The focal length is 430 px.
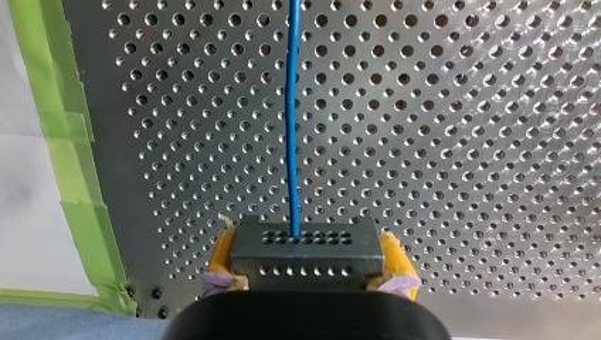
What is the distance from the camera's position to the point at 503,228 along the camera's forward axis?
0.373m

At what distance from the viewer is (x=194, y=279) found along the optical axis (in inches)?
17.24

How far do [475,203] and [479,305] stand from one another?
0.125 meters

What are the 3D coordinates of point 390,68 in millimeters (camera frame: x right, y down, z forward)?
(64, -82, 309)

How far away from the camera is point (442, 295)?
422 millimetres

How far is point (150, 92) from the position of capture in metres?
0.332

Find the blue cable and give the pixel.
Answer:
(289,106)

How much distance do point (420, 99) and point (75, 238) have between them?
13.71 inches

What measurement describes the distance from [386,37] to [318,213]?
16.0 centimetres

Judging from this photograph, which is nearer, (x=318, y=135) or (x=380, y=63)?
(x=380, y=63)

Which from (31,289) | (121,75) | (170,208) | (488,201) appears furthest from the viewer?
(31,289)

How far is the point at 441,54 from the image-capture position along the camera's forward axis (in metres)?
0.299

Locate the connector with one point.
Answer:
[305, 258]

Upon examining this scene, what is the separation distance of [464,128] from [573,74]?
0.079 meters

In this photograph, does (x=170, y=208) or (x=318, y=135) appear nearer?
(x=318, y=135)

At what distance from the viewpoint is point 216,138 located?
0.349m

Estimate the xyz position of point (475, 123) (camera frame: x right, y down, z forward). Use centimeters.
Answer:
(13.1, -4.4, 32.4)

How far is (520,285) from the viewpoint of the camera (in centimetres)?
40.6

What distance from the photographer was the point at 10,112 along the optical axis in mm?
355
